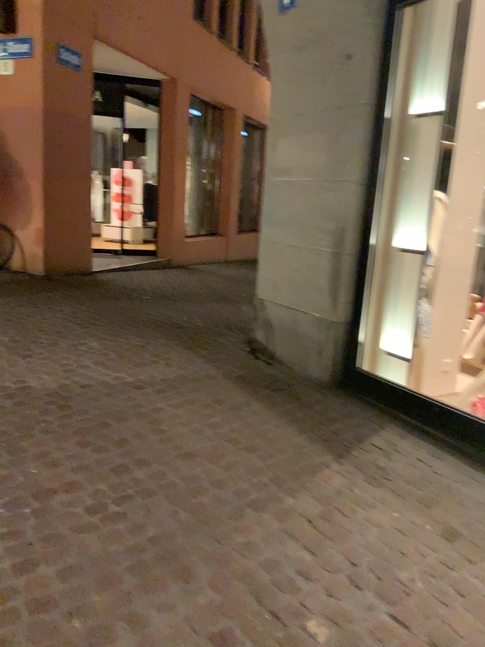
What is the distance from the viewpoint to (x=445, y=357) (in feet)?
14.2

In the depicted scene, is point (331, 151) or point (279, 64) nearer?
point (331, 151)

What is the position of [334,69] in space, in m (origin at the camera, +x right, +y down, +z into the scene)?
(0.57, -1.56, 3.44)

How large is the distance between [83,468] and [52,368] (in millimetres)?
1301

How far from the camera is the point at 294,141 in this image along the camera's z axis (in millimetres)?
3838

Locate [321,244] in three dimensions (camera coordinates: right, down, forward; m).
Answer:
(0.52, -0.52, 3.69)

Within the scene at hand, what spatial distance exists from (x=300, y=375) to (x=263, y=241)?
1004 mm

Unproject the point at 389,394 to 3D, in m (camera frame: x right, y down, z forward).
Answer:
(0.89, 0.43, 3.38)

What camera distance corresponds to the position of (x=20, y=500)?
2.23m

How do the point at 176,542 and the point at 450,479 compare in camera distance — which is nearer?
the point at 176,542

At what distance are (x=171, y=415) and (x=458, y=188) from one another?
2.57 m

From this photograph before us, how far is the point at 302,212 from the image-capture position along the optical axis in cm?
389

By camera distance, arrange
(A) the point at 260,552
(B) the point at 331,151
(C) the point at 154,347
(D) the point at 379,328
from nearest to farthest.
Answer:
(A) the point at 260,552, (B) the point at 331,151, (D) the point at 379,328, (C) the point at 154,347

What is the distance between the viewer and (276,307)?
410 cm

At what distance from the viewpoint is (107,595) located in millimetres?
1772

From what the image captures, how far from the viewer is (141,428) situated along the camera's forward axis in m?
2.95

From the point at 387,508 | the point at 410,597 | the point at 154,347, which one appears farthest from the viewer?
the point at 154,347

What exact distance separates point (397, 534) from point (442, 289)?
94.7 inches

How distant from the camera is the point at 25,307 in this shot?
4.87 metres

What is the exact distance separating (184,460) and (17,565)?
0.94 metres

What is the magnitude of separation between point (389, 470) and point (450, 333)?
1868mm

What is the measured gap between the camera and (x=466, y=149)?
3915 mm

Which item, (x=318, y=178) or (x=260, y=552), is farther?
(x=318, y=178)
